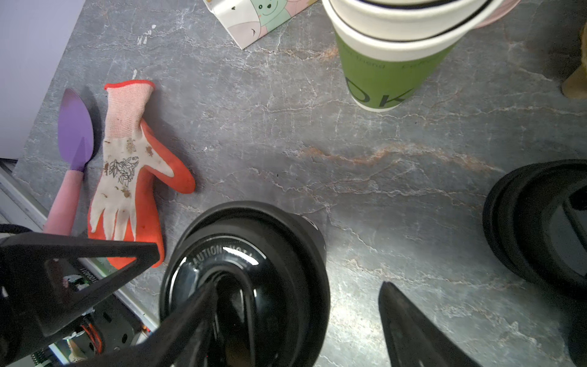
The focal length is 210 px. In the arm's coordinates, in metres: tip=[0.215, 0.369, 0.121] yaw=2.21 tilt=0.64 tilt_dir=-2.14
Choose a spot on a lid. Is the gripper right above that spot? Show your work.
Lid: at (248, 269)
Spot straight below the gripper: (324, 250)
Gap right in the picture ~ -0.016 m
Gap up in the picture ~ 0.014 m, ignoring height (the point only appears below the landing spot because of the viewpoint)
Picture right, in the arm's axes = (cos(yaw), sin(yaw)) = (cos(2.21), sin(2.21)) = (-0.597, 0.803)
Picture up, in the arm's axes = (-sin(yaw), cos(yaw)) = (-0.803, -0.597)
Move = gap right * picture right + gap up * picture up = -0.016 * (-0.597, 0.803) + 0.014 * (-0.803, -0.597) = (-0.002, -0.021) m
Goal = tip + move = (0.215, 0.369) + (-0.002, -0.021) = (0.213, 0.348) m
Distance to move = sqrt((-0.002)**2 + (-0.021)**2) = 0.021 m
Lined up (within 0.02 m)? 0.021 >= 0.02, so no
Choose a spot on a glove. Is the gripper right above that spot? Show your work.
Glove: at (127, 178)
Spot straight below the gripper: (324, 250)
Gap right in the picture ~ -0.232 m
Gap up in the picture ~ 0.069 m
Picture right, in the arm's axes = (cos(yaw), sin(yaw)) = (cos(2.21), sin(2.21)) = (-0.597, 0.803)
Picture up, in the arm's axes = (-sin(yaw), cos(yaw)) = (-0.803, -0.597)
Move = gap right * picture right + gap up * picture up = -0.232 * (-0.597, 0.803) + 0.069 * (-0.803, -0.597) = (0.083, -0.227) m
Goal = tip + move = (0.215, 0.369) + (0.083, -0.227) = (0.298, 0.142) m
Distance to move = sqrt(0.083**2 + (-0.227)**2) = 0.242 m
Lined up (within 0.02 m)? 0.242 >= 0.02, so no
